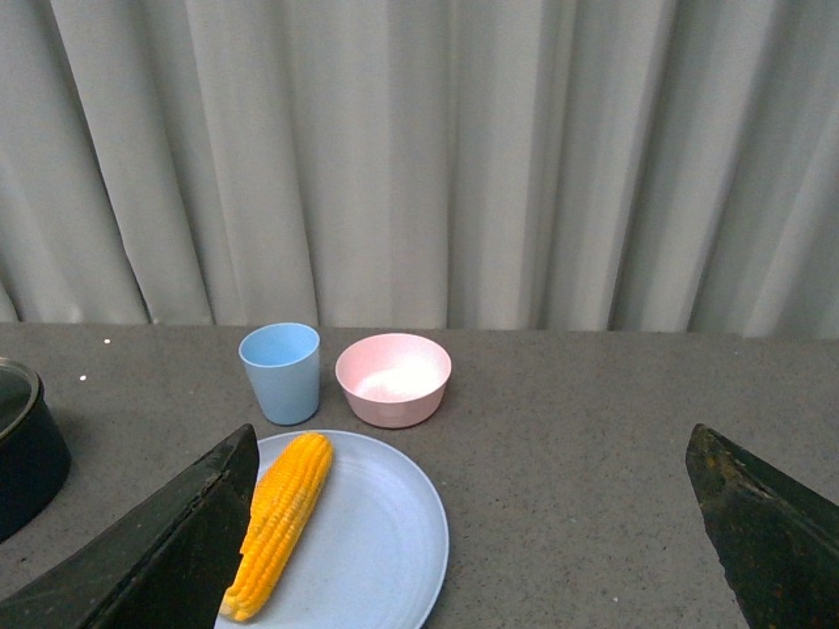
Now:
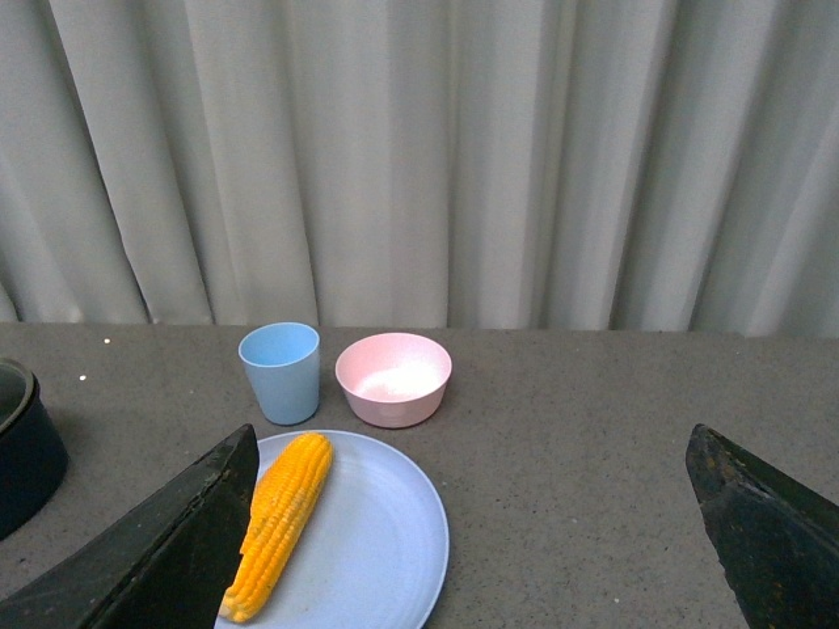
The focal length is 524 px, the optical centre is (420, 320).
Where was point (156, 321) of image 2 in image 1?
[156, 321]
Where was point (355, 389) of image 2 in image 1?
[355, 390]
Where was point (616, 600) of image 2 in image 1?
[615, 599]
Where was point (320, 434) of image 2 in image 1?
[320, 434]
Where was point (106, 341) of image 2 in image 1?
[107, 341]
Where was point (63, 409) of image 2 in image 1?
[64, 409]
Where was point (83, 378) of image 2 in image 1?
[83, 378]
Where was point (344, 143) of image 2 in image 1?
[344, 144]
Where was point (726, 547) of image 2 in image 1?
on the gripper
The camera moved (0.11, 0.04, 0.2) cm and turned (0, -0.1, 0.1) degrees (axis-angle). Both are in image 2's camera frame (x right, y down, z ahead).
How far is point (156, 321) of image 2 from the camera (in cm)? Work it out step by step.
Same point in image 1: (156, 321)
Lens distortion: small
Without the rotation = (156, 321) rotated by (0, 0.1, -0.1) degrees = (157, 321)
Parallax in x = 157 - 156 = 1 px, too small to triangulate
Depth by eye ≈ 69.8 cm
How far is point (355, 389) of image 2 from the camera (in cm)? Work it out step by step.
Same point in image 1: (355, 390)
Lens distortion: small
Without the rotation = (355, 390) rotated by (0, 0.1, -0.1) degrees = (356, 390)
Parallax in x = 356 - 355 = 1 px, too small to triangulate
Depth by eye ≈ 56.2 cm
